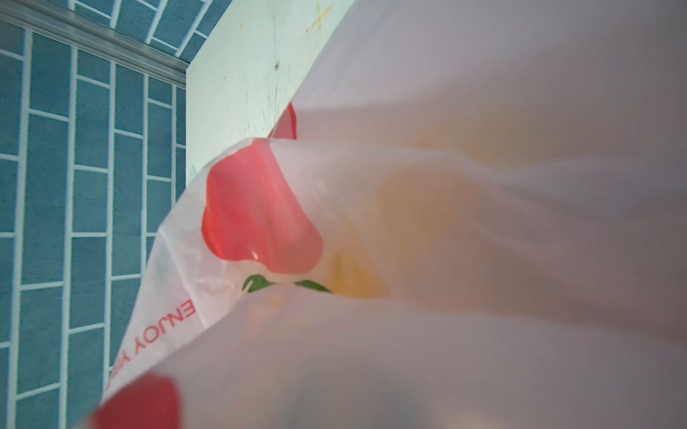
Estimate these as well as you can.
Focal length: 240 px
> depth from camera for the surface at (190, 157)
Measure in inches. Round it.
16 inches.
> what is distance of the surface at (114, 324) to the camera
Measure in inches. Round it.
14 inches or so.
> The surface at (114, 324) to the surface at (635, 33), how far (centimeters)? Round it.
Roughly 58 centimeters in a straight line.
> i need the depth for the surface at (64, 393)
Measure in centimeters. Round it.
33 centimeters.
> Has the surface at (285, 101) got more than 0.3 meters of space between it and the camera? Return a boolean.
False
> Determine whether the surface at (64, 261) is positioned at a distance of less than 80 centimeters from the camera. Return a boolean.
True
